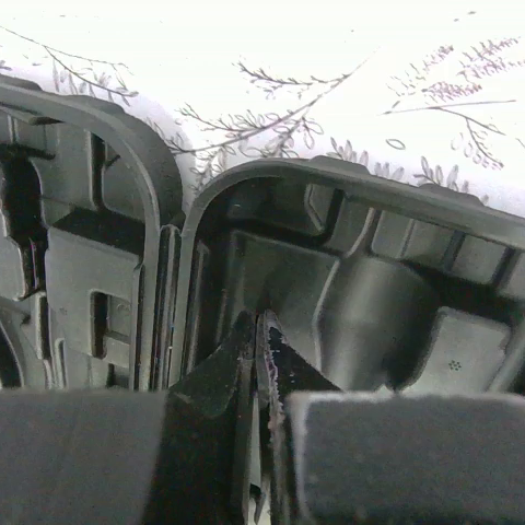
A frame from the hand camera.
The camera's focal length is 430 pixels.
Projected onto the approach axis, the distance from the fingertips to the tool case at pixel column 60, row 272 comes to 1.6 cm.
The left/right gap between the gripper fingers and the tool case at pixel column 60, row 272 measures 7.2 cm left.
